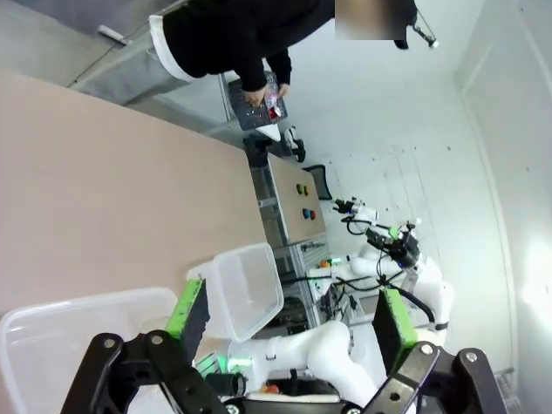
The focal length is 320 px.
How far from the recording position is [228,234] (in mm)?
938

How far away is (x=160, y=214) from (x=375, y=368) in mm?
1822

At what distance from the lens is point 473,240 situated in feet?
9.763

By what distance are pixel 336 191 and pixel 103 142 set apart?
309.3 centimetres

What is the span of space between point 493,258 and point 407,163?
1.460m

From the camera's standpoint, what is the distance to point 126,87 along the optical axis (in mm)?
988

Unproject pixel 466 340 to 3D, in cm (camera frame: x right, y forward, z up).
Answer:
(219.9, 293.9, -152.5)

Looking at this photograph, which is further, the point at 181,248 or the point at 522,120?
the point at 522,120

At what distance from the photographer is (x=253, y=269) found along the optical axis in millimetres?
1018

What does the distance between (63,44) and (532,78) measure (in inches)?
119.47

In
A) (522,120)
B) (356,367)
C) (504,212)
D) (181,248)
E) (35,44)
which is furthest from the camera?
(504,212)

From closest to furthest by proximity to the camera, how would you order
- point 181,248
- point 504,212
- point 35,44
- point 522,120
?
point 181,248 → point 35,44 → point 522,120 → point 504,212

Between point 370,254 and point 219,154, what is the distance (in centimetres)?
157.2

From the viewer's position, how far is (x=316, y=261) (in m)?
2.249

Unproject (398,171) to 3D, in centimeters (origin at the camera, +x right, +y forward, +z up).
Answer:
(134.8, 327.8, 39.5)

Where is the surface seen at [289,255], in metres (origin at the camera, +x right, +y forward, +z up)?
(0.089, 1.987, -0.310)

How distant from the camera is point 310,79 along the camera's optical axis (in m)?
2.868

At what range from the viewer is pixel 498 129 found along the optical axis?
2451 millimetres

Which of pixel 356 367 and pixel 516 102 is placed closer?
pixel 356 367

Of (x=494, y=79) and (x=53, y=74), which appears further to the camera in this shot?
(x=494, y=79)

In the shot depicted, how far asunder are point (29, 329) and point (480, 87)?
11.502 ft

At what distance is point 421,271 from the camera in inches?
36.46

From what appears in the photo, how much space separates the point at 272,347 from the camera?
941 mm
